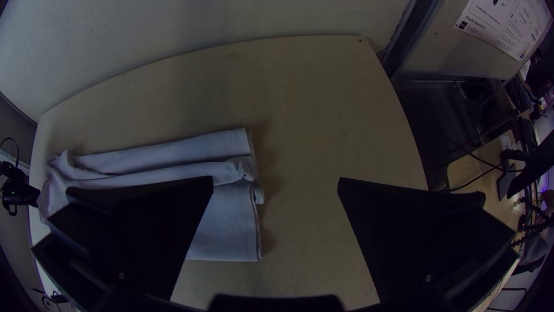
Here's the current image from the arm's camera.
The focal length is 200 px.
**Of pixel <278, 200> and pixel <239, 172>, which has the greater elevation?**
pixel <239, 172>

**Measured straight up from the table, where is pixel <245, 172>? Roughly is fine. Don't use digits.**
two centimetres

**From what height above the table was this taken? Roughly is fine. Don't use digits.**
twenty-nine centimetres

